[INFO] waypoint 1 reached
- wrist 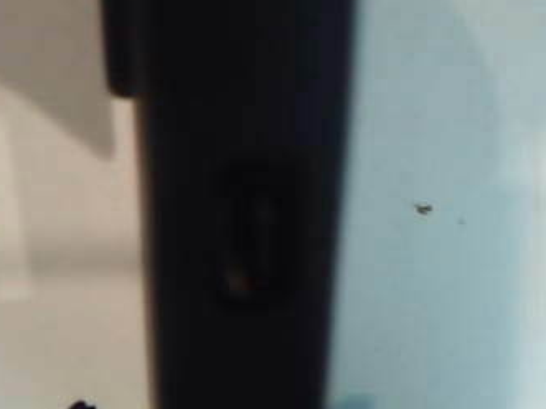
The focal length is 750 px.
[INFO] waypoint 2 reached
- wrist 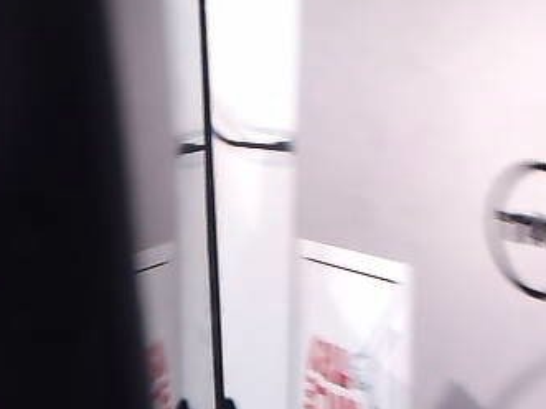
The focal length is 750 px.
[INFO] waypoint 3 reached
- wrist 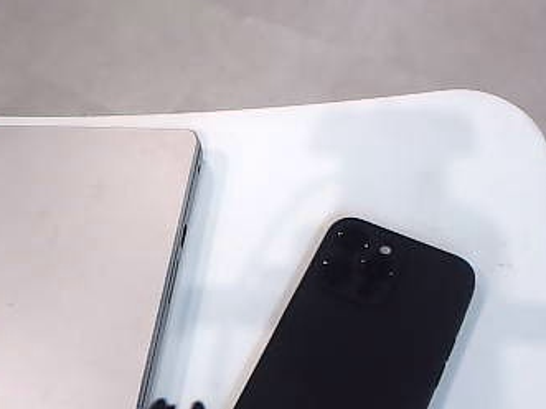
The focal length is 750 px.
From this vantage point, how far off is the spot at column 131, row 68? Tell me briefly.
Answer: Looks like 1443 millimetres.
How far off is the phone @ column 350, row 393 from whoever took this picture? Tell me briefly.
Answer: 362 millimetres, roughly.
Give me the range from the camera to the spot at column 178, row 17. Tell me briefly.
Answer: About 1493 millimetres from the camera.
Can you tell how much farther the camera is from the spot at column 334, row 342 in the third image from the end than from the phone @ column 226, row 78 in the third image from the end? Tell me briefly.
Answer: 32 millimetres farther.
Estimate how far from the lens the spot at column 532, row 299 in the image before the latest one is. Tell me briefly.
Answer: 230 millimetres, roughly.
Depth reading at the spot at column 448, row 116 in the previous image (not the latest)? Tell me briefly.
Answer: About 263 millimetres.
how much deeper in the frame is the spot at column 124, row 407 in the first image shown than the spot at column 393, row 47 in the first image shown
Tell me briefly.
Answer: Close to 46 millimetres.
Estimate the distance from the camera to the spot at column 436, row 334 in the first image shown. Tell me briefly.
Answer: Roughly 150 millimetres from the viewpoint.
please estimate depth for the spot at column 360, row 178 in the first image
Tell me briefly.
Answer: That's 131 millimetres.
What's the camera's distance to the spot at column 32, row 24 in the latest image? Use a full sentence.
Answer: The spot at column 32, row 24 in the latest image sits about 1557 millimetres away.
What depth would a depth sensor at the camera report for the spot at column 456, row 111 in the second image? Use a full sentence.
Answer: The spot at column 456, row 111 in the second image sits about 260 millimetres away.
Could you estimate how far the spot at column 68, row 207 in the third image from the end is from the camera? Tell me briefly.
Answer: Depth: 135 millimetres.
